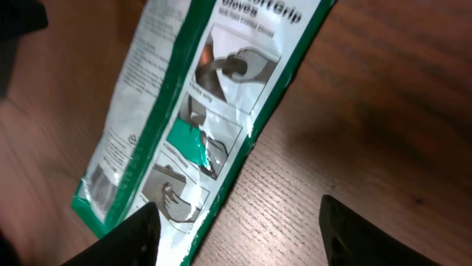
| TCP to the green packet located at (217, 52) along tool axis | 83 mm |
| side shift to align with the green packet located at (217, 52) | Left by 11 mm |
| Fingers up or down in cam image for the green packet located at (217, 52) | Up |
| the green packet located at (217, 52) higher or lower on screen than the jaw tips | Higher |
